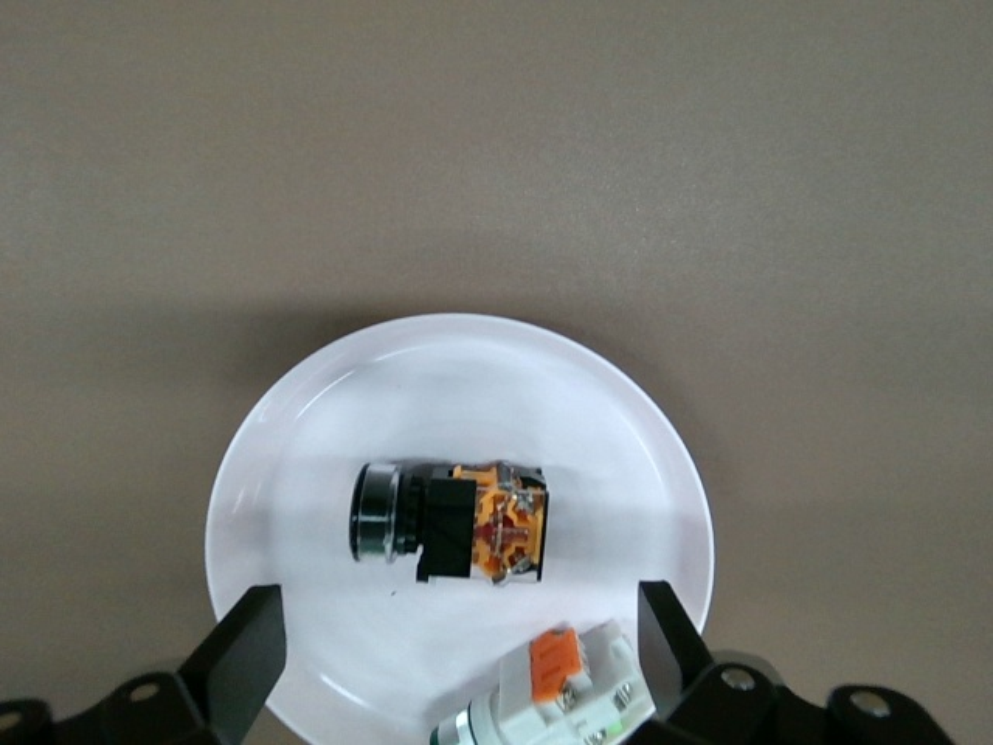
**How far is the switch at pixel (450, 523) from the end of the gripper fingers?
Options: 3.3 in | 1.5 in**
1.5 in

